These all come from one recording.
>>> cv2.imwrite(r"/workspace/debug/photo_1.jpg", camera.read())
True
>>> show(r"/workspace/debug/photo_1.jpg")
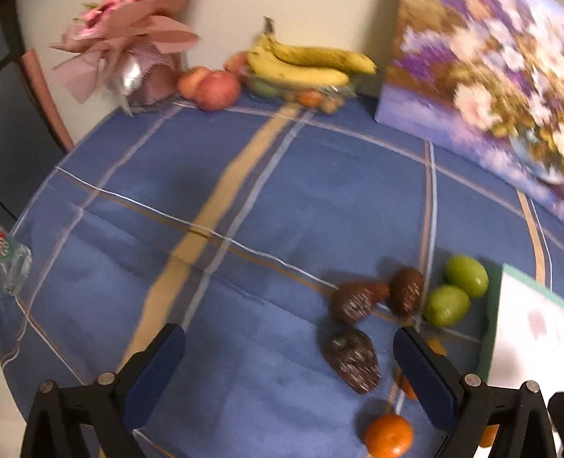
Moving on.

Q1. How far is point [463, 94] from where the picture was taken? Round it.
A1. 0.26m.

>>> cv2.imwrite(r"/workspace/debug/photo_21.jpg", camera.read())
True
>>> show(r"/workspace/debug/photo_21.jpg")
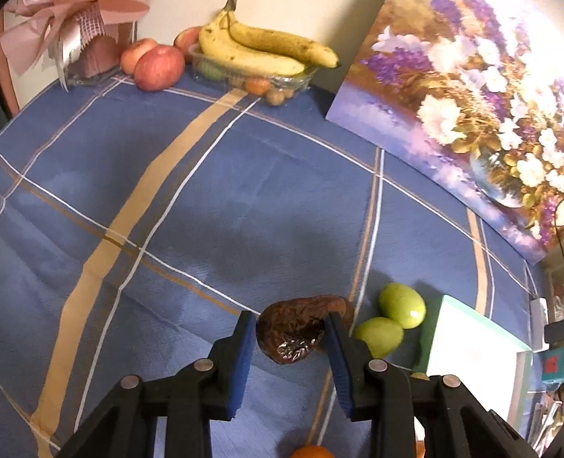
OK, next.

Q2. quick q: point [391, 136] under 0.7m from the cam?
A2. Yes.

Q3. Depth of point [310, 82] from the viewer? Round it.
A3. 0.39m.

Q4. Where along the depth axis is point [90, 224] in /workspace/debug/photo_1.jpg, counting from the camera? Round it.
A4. 0.26m.

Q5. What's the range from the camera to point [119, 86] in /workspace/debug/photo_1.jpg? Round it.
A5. 0.30m.

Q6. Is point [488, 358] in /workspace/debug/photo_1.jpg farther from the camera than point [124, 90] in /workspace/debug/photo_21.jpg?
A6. No.

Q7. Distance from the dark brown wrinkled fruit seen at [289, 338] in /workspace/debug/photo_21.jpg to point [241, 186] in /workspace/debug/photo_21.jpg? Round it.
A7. 0.17m.

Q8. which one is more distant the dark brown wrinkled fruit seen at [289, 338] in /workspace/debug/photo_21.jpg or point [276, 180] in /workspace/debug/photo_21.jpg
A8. Point [276, 180] in /workspace/debug/photo_21.jpg.

